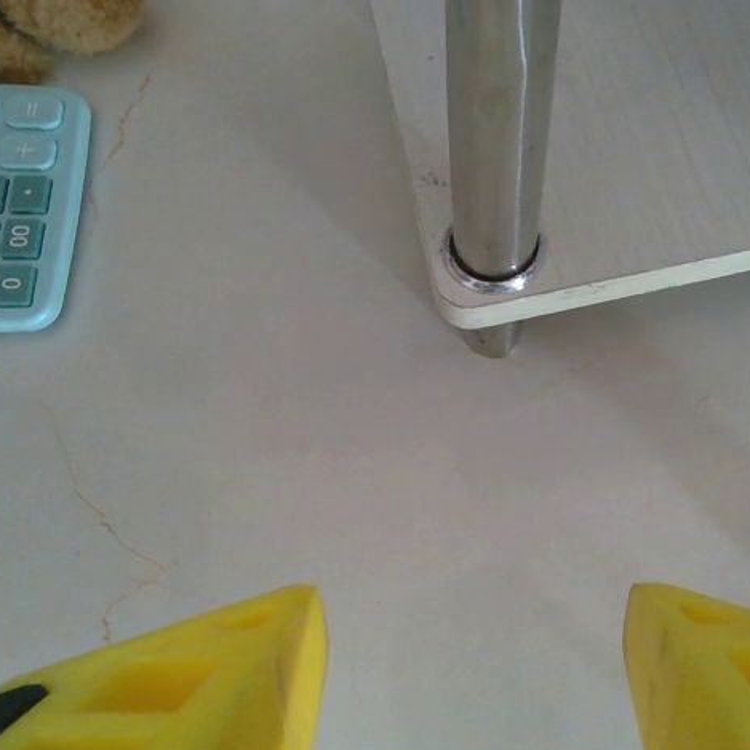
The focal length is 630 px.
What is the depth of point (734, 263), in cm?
19.1
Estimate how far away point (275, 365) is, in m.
0.25
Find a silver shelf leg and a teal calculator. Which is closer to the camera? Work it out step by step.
Silver shelf leg: pixel (501, 40), depth ≈ 12.9 cm
Teal calculator: pixel (21, 136), depth ≈ 27.0 cm
Comparison: 12.9 < 27.0
Closer: silver shelf leg
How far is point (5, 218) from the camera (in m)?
0.26
